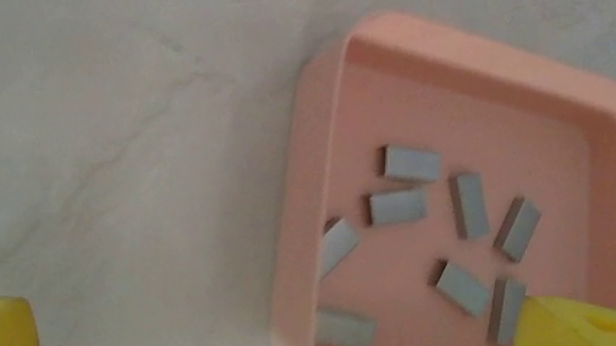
* **lateral move to align with the pink tray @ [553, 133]:** Right: 137 mm
* **axial distance tip to the pink tray:** 173 mm
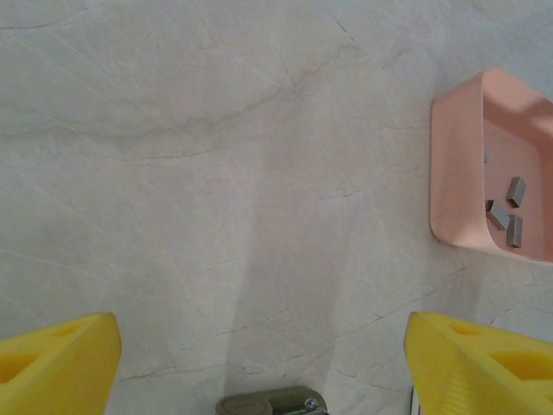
* **lateral move to align with the pink tray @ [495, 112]:** Right: 204 mm
* **axial distance tip to the pink tray:** 240 mm
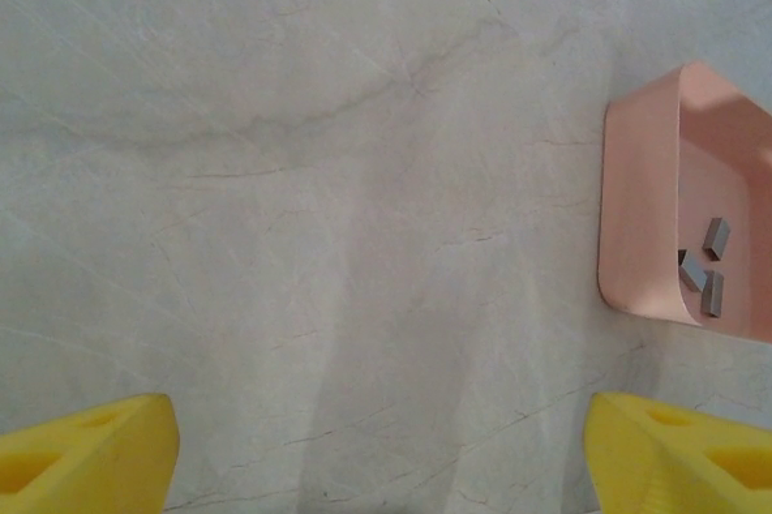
* **lateral move to align with the pink tray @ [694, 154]:** Right: 203 mm
* **axial distance tip to the pink tray:** 242 mm
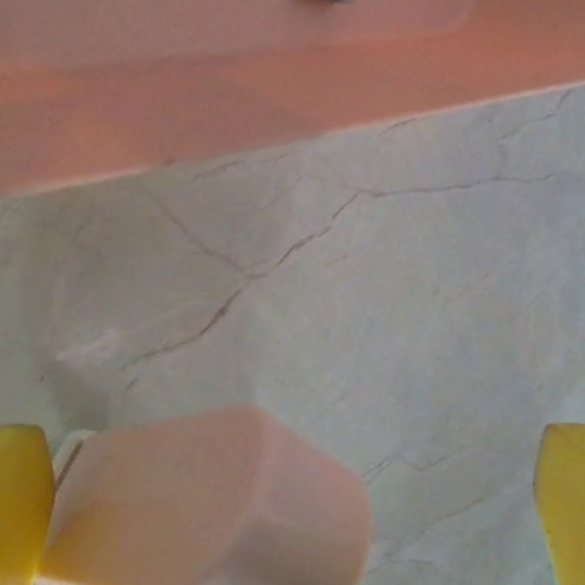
* **lateral move to align with the pink tray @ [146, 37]:** Left: 26 mm
* **axial distance tip to the pink tray:** 53 mm
